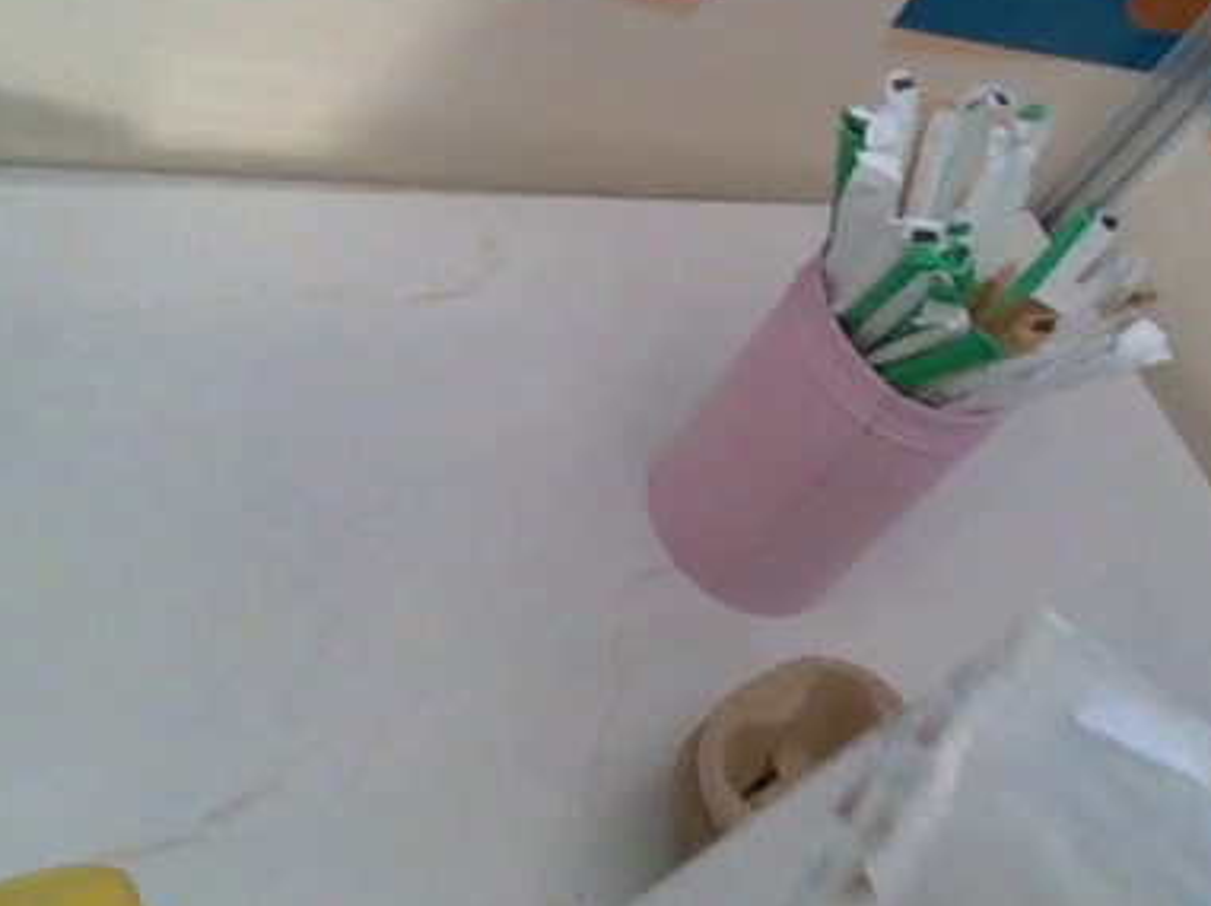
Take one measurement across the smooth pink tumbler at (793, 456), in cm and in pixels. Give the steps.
Physical size: about 9.4 cm
Edge pixels: (715, 389), (882, 532)
Apparent size = sqrt((882 - 715)^2 + (532 - 389)^2) = 220 px
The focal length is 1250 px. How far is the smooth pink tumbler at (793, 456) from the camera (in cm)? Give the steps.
Distance from the camera = focal length * physical size / apparent size = 1250 * 9.4 / 220 = 53.4 cm
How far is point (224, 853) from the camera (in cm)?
41.1
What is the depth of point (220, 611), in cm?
45.8
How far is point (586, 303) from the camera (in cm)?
64.6
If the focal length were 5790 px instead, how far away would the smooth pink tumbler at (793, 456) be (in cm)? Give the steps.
Distance from the camera = focal length * physical size / apparent size = 5790 * 9.4 / 220 = 247.4 cm
